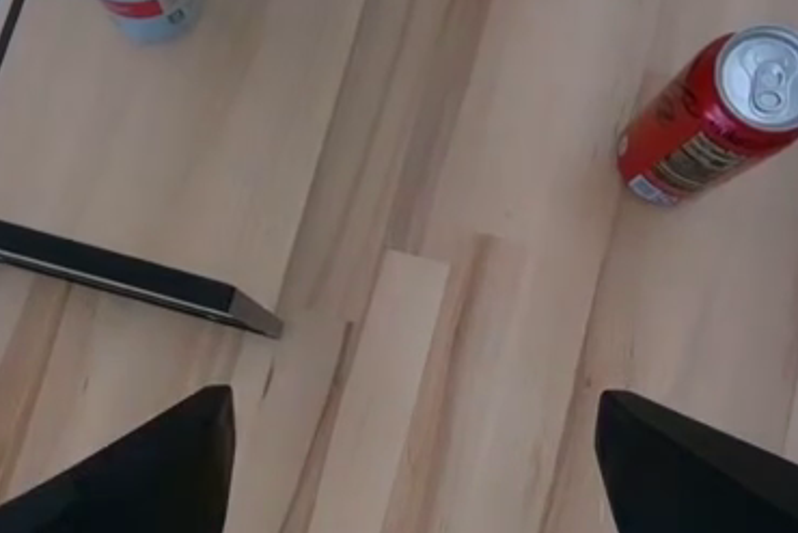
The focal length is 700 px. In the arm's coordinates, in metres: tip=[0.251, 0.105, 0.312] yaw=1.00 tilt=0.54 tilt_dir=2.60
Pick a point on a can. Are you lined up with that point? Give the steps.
Can: pixel (738, 104)
Going straight down, the gripper lands at: (400, 438)
Gap right in the picture ≈ 0.162 m
Gap up in the picture ≈ 0.156 m
Picture right, in the arm's axes = (cos(yaw), sin(yaw)) = (cos(1.00), sin(1.00)) = (0.540, 0.841)
Picture up, in the arm's axes = (-sin(yaw), cos(yaw)) = (-0.841, 0.540)
Move = gap right × picture right + gap up × picture up = 0.162 × (0.540, 0.841) + 0.156 × (-0.841, 0.540) = (-0.044, 0.220) m
Target = tip + move = (0.251, 0.105) + (-0.044, 0.220) = (0.207, 0.325) m
Distance to move = √((-0.044)² + 0.220²) = 0.224 m
Lined up (within 0.02 m)? 0.224 ≥ 0.02, so no
